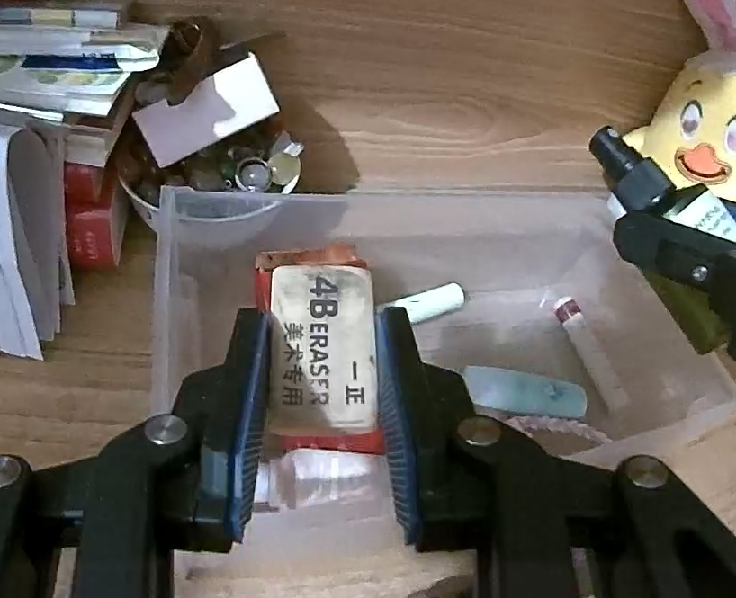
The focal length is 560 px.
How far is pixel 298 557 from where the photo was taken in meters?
0.22

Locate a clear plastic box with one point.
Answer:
(416,204)

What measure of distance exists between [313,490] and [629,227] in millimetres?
162

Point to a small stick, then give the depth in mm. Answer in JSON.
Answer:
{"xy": [591, 352], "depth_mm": 318}

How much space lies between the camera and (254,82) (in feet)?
0.87

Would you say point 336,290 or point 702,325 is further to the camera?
point 702,325

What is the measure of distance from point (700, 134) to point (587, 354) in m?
0.18

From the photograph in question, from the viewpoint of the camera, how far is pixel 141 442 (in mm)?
78

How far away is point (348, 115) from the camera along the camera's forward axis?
1.208ft

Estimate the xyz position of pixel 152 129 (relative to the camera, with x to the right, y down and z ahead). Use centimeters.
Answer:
(-11.2, -8.5, 26.1)

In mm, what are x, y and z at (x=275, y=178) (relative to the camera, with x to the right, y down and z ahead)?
(-53, -68, 307)

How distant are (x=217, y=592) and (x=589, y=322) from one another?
0.857 feet

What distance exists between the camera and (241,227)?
0.27 metres

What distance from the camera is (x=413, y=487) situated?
0.258 ft

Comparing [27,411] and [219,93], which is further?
[219,93]

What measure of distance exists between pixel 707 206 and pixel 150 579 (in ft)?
0.66

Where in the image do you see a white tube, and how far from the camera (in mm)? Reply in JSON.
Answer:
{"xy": [429, 303], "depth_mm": 318}

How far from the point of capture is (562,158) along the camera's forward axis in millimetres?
443

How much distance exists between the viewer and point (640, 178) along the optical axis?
190mm
